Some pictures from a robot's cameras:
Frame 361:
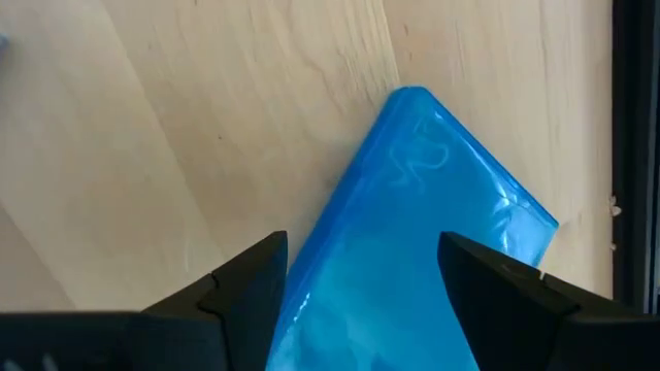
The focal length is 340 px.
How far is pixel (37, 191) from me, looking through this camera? 9.6 cm
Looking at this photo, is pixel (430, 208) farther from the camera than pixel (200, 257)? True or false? True
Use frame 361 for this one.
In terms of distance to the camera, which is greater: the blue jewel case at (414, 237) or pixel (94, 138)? The blue jewel case at (414, 237)
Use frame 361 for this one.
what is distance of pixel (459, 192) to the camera 16.0 cm
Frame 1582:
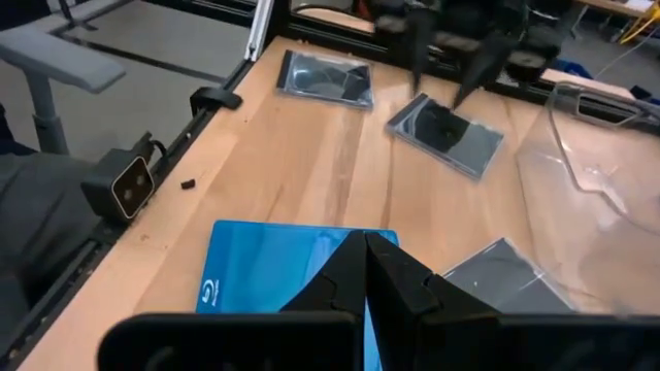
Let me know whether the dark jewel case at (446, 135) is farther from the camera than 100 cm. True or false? False
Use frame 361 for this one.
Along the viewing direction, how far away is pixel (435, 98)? 14.9 cm
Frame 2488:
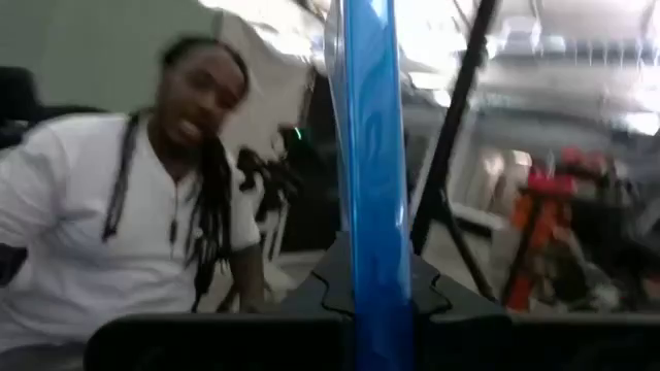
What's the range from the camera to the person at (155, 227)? 57.8 cm
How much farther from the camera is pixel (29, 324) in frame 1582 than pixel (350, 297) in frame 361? 8.4 cm
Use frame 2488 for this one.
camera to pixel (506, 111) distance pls 343.9 cm
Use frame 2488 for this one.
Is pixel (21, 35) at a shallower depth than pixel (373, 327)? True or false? False
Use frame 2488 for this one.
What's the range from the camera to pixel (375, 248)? 6.3 cm
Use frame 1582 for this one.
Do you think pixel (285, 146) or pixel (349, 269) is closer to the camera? Pixel (349, 269)
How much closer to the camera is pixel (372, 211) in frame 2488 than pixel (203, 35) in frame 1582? 215.7 cm
